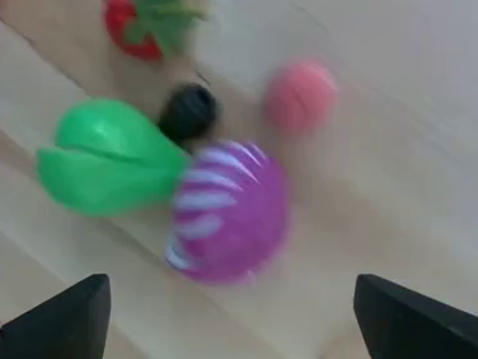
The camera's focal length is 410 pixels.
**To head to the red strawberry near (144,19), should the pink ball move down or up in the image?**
up

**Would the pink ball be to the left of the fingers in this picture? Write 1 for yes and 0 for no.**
0

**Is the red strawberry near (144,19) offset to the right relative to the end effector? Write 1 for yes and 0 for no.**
0

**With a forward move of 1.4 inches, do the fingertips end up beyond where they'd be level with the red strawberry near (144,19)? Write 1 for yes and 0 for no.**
0

